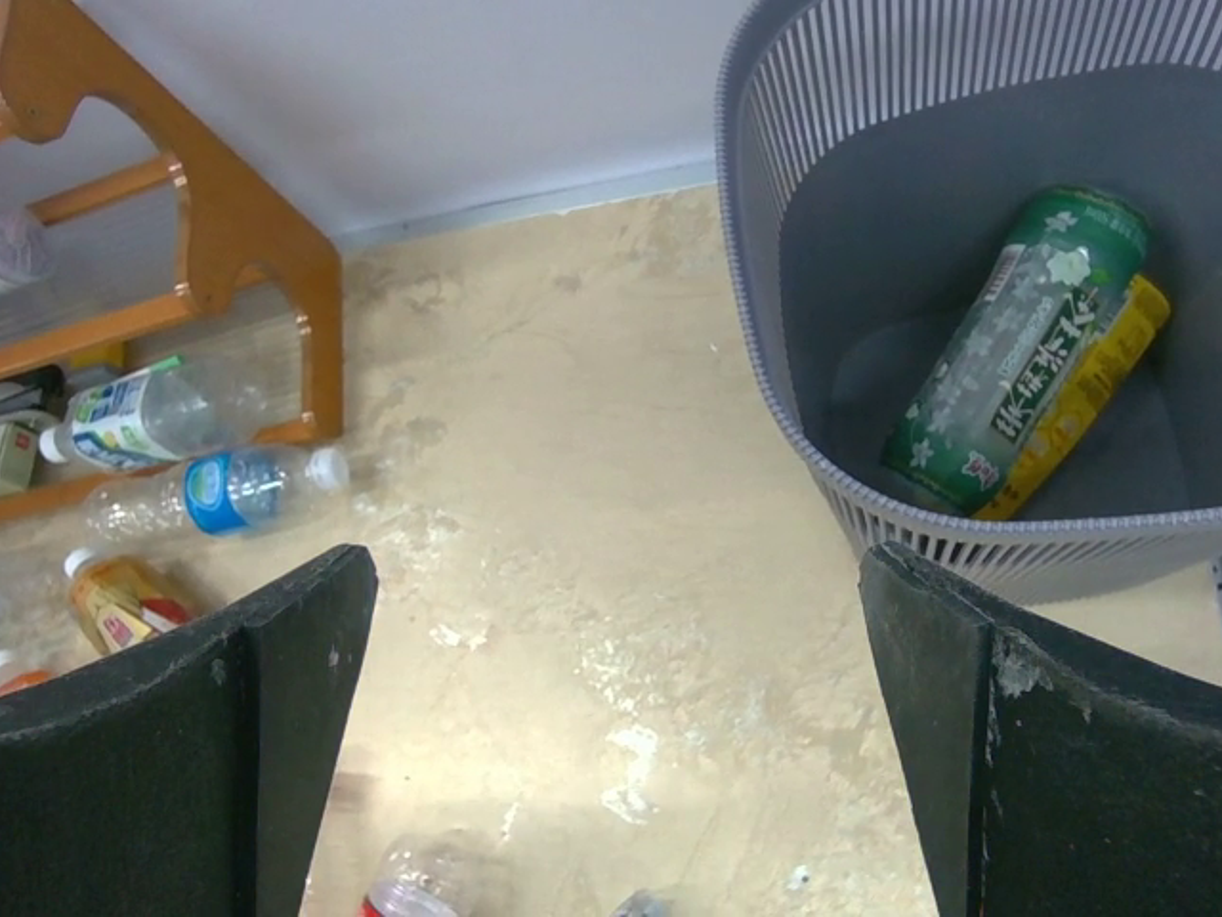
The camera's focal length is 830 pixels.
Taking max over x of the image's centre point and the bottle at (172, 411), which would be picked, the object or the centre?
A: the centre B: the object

A: the centre

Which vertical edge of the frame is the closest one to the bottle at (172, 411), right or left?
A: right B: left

B: left

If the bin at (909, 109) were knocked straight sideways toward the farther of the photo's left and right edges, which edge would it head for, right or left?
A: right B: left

B: left

